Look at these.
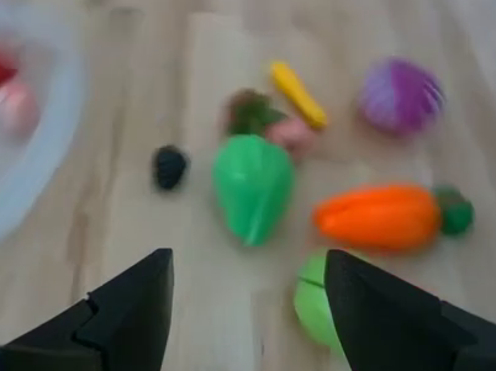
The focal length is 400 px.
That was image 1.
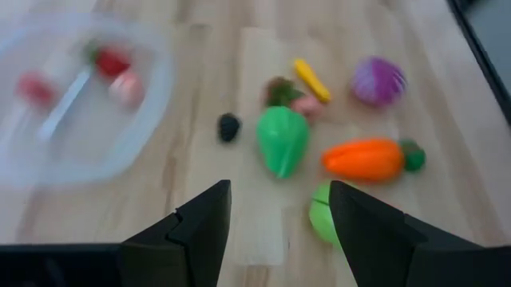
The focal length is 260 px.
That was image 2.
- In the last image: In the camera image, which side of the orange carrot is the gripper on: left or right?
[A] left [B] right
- A
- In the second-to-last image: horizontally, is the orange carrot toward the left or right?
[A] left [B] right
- B
